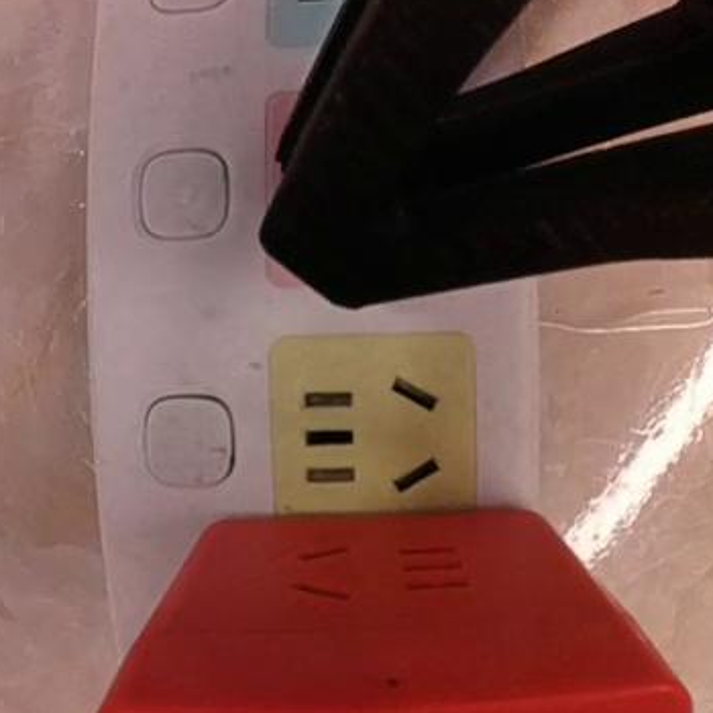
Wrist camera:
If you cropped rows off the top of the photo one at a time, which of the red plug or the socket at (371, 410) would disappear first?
The socket.
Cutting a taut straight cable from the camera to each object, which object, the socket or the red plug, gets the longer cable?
The socket.
